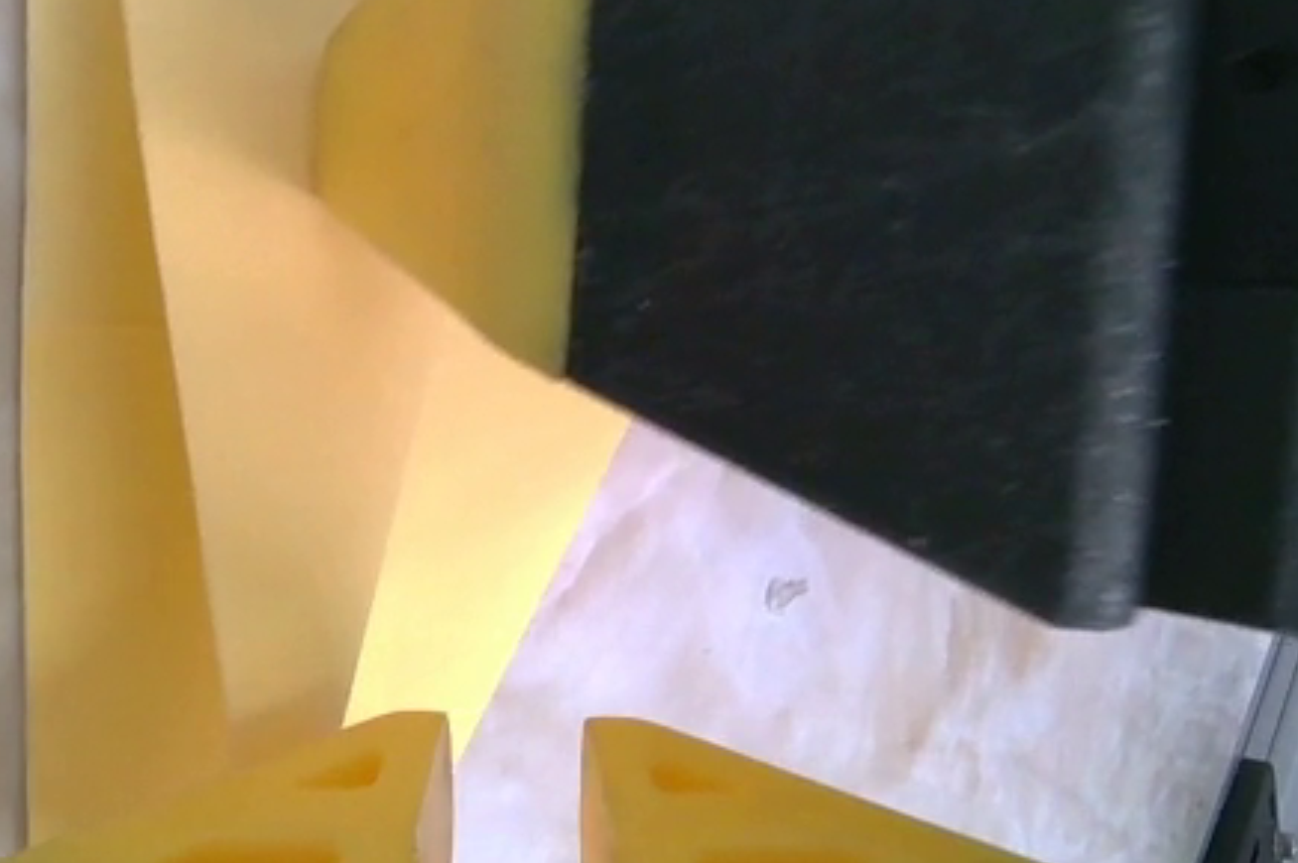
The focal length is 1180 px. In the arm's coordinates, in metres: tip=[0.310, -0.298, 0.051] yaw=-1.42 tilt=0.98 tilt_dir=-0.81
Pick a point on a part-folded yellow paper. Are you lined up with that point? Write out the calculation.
Part-folded yellow paper: at (296, 495)
Going straight down, the gripper lands at: (263, 702)
Gap right in the picture: about 0.004 m
Gap up in the picture: about 0.020 m
Picture right, in the arm's axes = (cos(yaw), sin(yaw)) = (cos(-1.42), sin(-1.42)) = (0.150, -0.989)
Picture up, in the arm's axes = (-sin(yaw), cos(yaw)) = (0.989, 0.150)
Move = gap right * picture right + gap up * picture up = 0.004 * (0.150, -0.989) + 0.020 * (0.989, 0.150) = (0.020, -0.001) m
Goal = tip + move = (0.310, -0.298) + (0.020, -0.001) = (0.330, -0.299) m
Length of the move = sqrt(0.020^2 + (-0.001)^2) = 0.02002 m
Lined up (within 0.02 m)? 0.02002 >= 0.02, so no
